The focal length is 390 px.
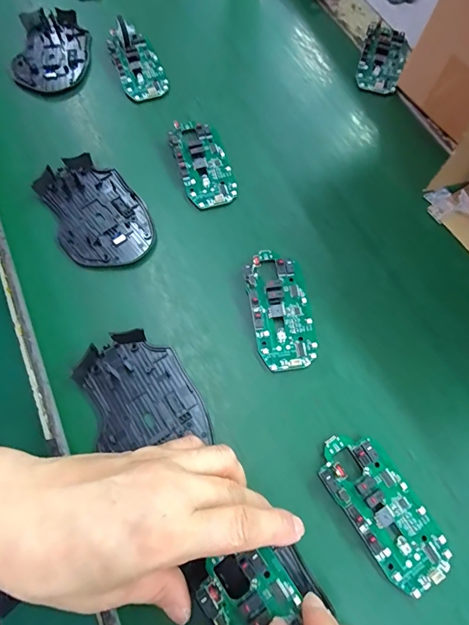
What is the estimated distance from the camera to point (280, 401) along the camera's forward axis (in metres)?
0.279

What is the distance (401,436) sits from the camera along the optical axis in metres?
0.272

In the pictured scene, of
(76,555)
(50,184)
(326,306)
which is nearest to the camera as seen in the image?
(76,555)

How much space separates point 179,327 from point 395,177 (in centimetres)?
24.1

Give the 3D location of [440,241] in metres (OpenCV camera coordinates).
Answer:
(0.174, -0.060, 0.330)

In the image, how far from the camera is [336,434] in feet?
0.885

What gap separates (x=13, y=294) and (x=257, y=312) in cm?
19.4

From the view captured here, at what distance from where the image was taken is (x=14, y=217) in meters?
0.326

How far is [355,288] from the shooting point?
31.6cm

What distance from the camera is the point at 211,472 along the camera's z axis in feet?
0.702

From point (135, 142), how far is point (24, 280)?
162 mm

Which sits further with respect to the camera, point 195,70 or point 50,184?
point 195,70

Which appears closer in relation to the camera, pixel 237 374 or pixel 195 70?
pixel 237 374

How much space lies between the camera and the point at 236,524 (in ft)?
0.611

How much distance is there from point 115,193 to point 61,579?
282 millimetres

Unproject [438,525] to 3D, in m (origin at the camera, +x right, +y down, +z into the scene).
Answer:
(0.130, 0.136, 0.248)

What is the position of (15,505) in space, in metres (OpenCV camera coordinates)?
(-0.096, 0.085, 0.170)

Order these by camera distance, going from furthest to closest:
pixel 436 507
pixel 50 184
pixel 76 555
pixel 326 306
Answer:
pixel 50 184 → pixel 326 306 → pixel 436 507 → pixel 76 555

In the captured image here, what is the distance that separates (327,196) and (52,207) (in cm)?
23.9

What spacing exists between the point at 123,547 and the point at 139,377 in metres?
0.128

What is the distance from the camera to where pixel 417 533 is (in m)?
0.246

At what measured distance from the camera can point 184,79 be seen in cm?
39.5

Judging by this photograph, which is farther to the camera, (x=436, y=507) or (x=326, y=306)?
(x=326, y=306)
